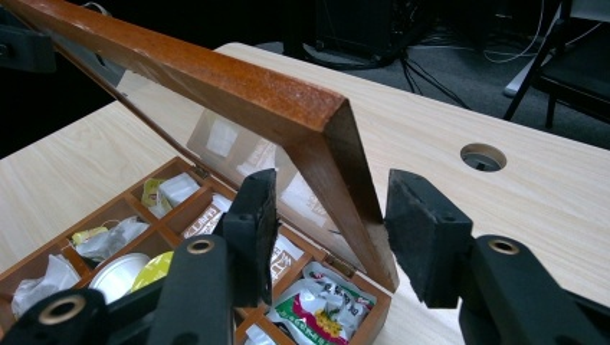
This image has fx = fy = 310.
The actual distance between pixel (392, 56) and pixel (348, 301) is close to 1.704 m.
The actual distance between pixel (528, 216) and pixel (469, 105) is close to 1.280 m.
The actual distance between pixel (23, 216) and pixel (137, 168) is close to 0.134 m.
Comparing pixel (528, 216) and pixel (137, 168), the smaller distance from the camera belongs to pixel (528, 216).
